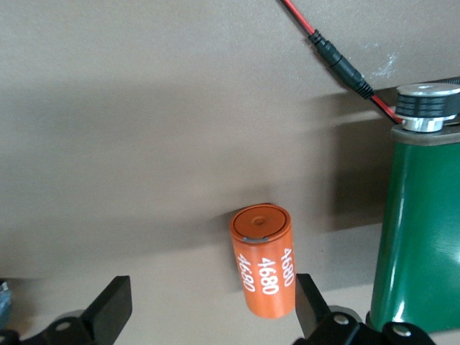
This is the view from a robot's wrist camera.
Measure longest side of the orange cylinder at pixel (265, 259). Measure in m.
0.090

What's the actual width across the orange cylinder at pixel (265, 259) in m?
0.042

